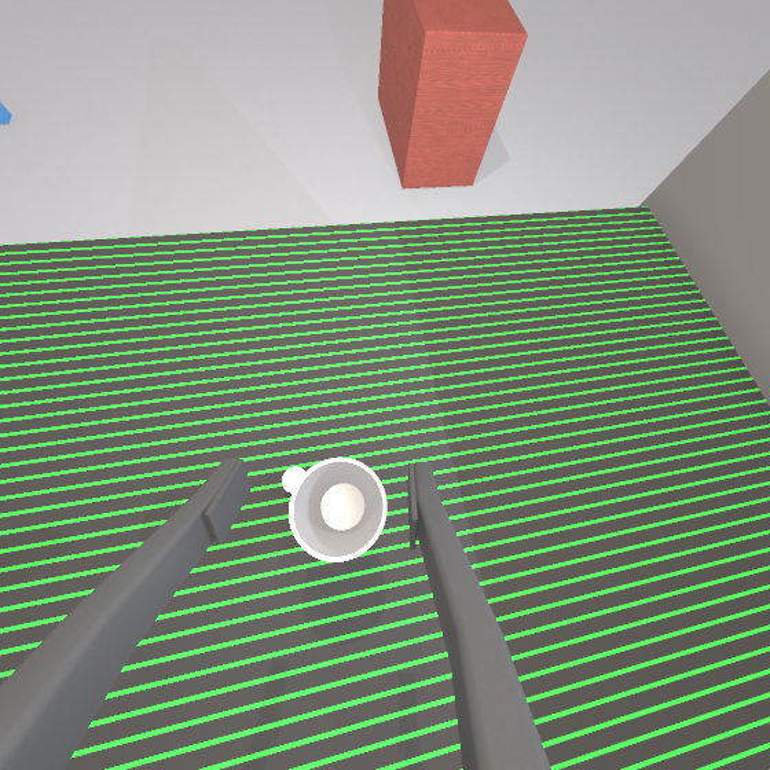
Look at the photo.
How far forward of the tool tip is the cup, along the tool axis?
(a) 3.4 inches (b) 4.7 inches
(a)
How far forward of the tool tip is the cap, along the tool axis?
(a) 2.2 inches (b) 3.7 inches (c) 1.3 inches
(b)
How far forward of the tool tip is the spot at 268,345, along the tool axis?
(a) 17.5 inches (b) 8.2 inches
(b)
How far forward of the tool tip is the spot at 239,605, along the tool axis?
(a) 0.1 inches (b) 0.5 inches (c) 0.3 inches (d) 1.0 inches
(d)
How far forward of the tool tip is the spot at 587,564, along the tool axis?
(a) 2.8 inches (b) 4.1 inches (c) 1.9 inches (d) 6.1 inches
(a)
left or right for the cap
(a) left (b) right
(a)
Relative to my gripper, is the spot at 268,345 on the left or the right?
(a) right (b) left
(b)
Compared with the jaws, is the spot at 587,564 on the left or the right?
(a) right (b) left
(a)
